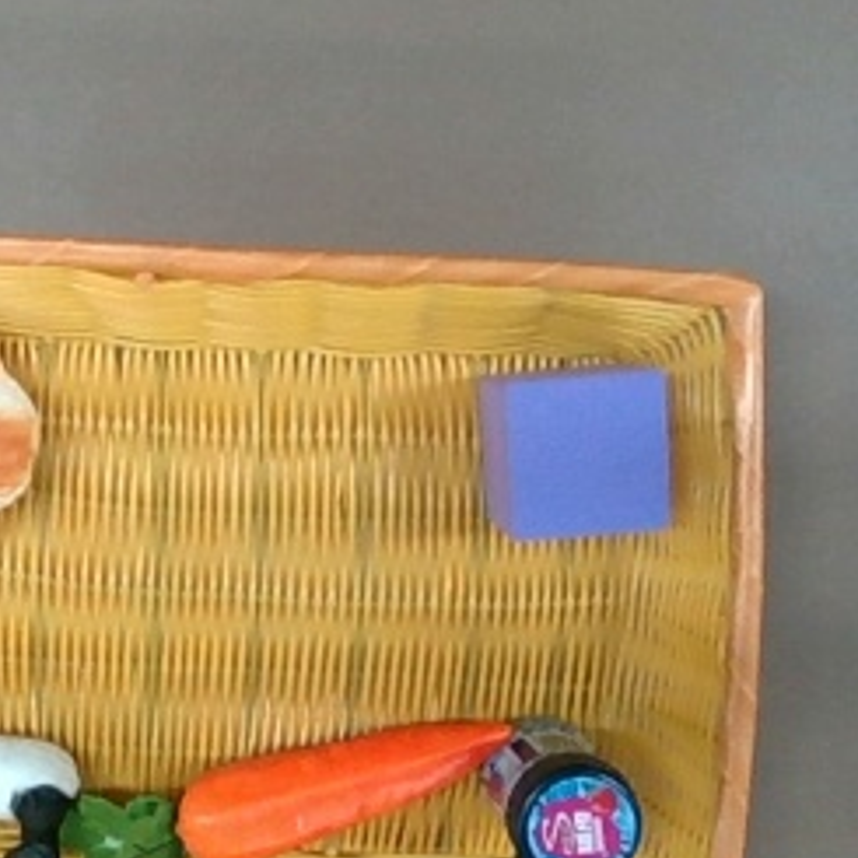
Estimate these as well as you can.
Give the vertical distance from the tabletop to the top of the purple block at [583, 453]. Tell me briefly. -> Its top is 2.7 inches up.
